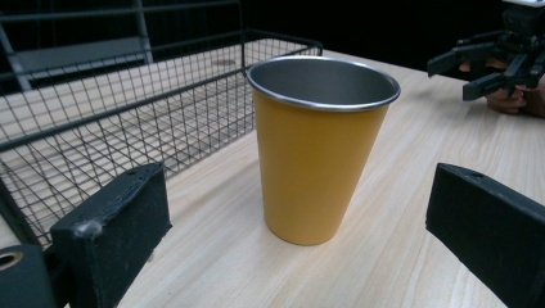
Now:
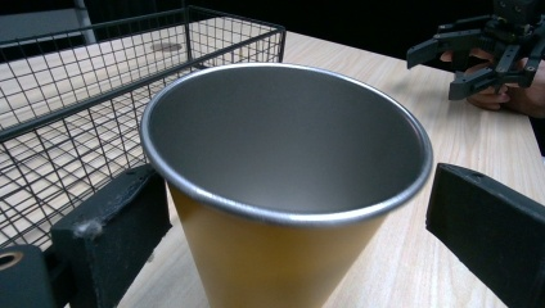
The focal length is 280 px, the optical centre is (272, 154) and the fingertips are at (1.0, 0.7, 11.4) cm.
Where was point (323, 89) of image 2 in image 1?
[344, 71]
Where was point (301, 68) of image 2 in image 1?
[330, 58]
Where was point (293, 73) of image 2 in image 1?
[322, 64]
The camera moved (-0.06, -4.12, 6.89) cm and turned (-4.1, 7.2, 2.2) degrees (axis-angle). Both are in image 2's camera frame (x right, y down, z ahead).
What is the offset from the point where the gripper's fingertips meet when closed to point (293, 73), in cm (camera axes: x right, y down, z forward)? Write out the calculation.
Match in image 1: (322, 64)
Lens distortion: small
Corrected for the turn = (322, 64) rotated by (4.1, -7.2, -2.2) degrees = (283, 42)
Disparity in y = 42 - 73 = -31 px
Pixels from centre = 42 - 154 = -112 px
Depth = (focal length * move down - pixels from centre * move ahead) / disparity = (280 * (-4.12) - (-112) * 6.89) / (-31) = (-1153.6 - (-771.68)) / (-31) = -381.92 / (-31) = 12.3 cm
Right of the camera = (x - centre x) * depth / focal length = (293 - 272) * 12.3 / 280 = 0.9 cm
Down from the camera = (y - centre y) * depth / focal length = (73 - 154) * 12.3 / 280 = -3.6 cm
Offset = (right, down, depth) - fingertips = (0.9, -3.6, 12.3) - (1.0, 0.7, 11.4) = (-0.1, -4.3, 0.9) cm
If I closed now, would that point be between the fingertips? no
